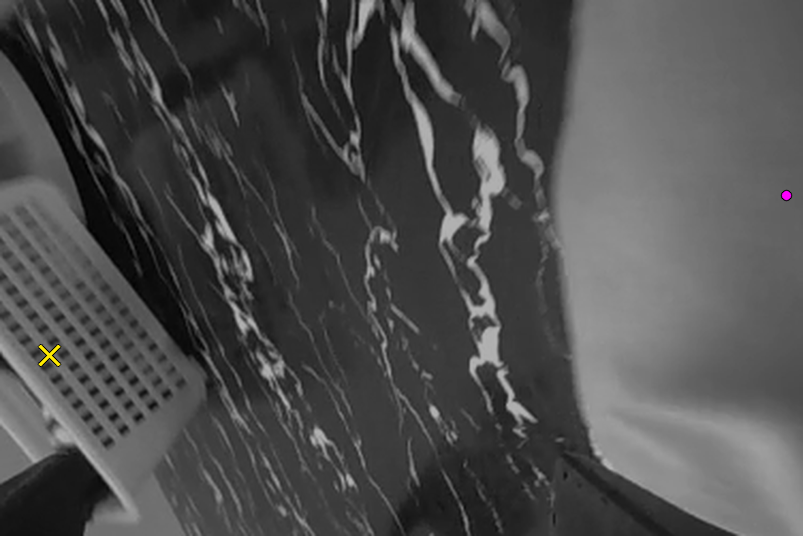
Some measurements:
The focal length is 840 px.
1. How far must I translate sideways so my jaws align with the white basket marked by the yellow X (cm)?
17.1 centimeters left
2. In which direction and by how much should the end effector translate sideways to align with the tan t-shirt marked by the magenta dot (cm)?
9.5 centimeters right
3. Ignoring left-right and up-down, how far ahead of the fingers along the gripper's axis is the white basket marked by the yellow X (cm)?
25.9 centimeters
